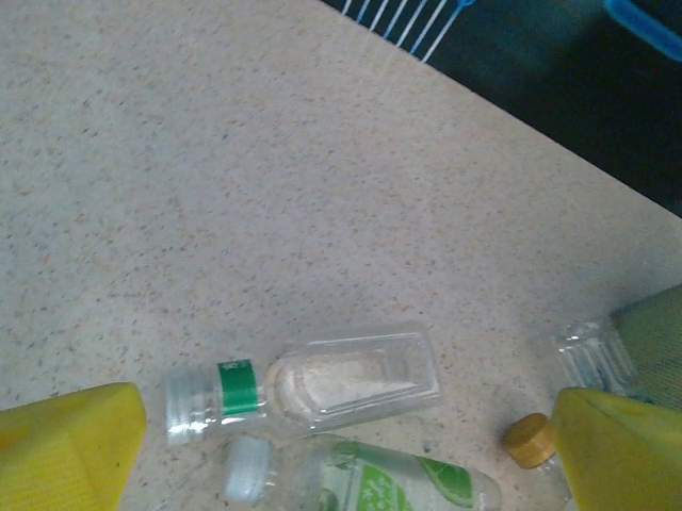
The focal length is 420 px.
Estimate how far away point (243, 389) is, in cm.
22.4
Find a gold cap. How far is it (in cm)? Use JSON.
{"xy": [528, 440], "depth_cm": 29.2}
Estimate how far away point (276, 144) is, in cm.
36.5
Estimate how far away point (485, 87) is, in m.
0.509
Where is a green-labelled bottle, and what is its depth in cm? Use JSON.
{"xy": [373, 479], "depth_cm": 22.0}
